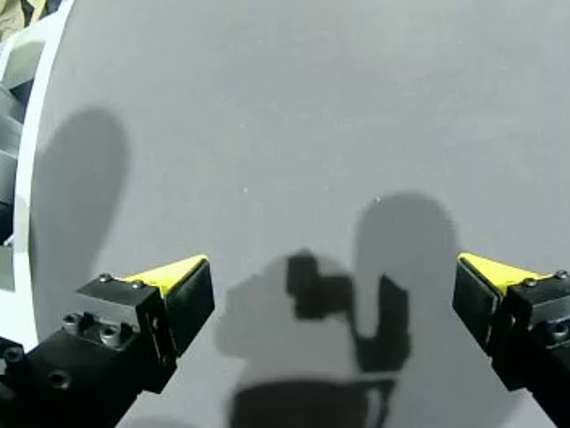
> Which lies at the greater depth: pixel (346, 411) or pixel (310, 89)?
pixel (310, 89)
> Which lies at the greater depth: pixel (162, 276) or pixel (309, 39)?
pixel (309, 39)
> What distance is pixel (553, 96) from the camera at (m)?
0.22
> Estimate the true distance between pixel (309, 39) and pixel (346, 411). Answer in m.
0.31
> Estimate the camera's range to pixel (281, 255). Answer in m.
0.25
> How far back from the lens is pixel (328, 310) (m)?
0.24
